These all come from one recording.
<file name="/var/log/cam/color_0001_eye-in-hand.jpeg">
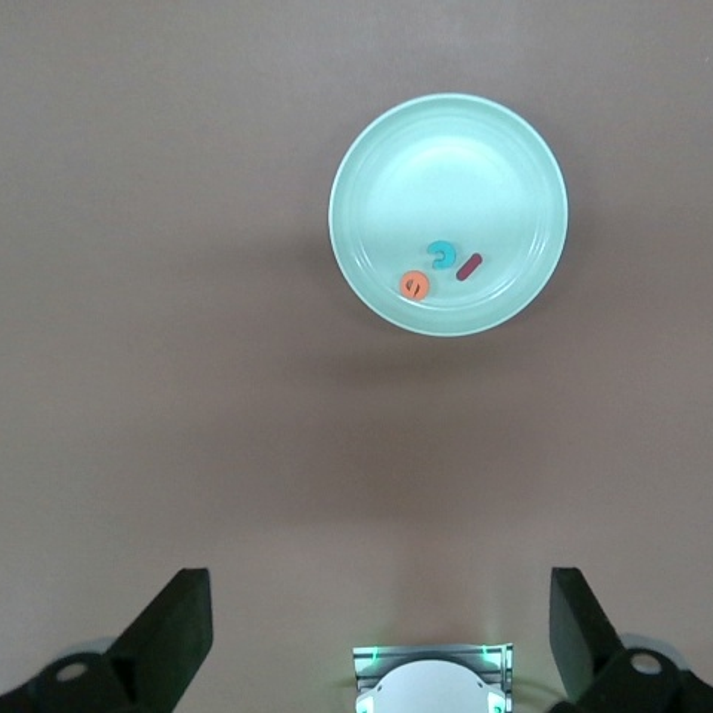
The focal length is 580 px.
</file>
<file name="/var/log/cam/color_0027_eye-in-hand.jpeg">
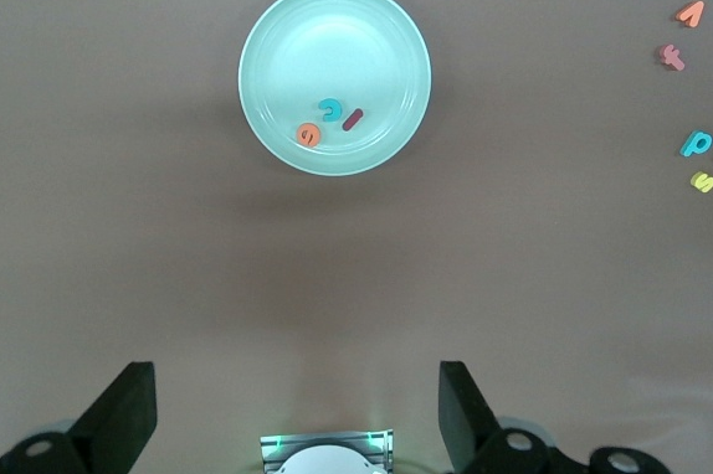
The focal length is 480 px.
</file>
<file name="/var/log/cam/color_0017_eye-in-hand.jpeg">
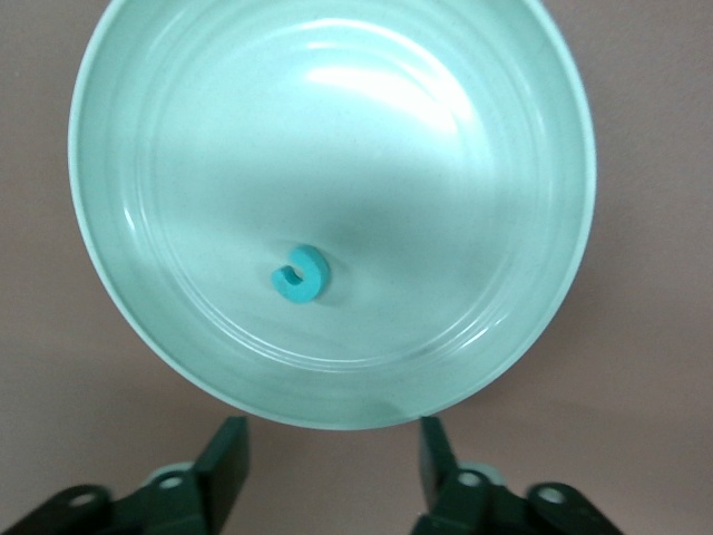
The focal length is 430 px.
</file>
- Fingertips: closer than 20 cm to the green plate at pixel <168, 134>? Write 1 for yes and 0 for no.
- 1
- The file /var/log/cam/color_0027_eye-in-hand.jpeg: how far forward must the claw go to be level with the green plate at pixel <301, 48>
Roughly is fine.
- 35 cm
